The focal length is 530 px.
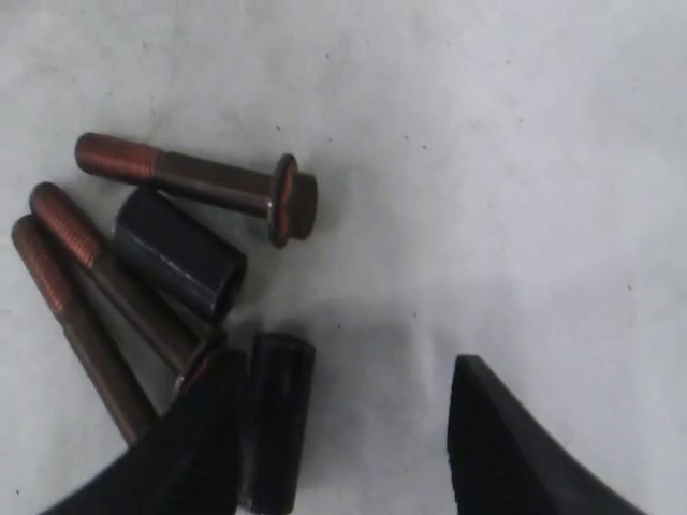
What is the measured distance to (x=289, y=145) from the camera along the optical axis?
0.513ft

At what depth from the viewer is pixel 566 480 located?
0.258 feet

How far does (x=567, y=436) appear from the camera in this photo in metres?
0.145

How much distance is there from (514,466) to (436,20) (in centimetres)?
12.5

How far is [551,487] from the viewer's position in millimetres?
77

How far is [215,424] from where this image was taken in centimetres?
9.0

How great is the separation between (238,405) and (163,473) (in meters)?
0.031

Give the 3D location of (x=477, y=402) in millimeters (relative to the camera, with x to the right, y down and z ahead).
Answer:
(25, 32, 100)

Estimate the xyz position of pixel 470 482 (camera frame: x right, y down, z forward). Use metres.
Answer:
(0.024, 0.047, 0.102)

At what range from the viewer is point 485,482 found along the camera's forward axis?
0.095m

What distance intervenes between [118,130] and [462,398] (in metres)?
0.123

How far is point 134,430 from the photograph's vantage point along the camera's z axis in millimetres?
128

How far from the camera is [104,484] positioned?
0.073 meters

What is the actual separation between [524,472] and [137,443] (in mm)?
59

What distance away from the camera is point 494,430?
92mm

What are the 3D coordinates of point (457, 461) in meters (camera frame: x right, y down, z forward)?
(0.024, 0.047, 0.111)
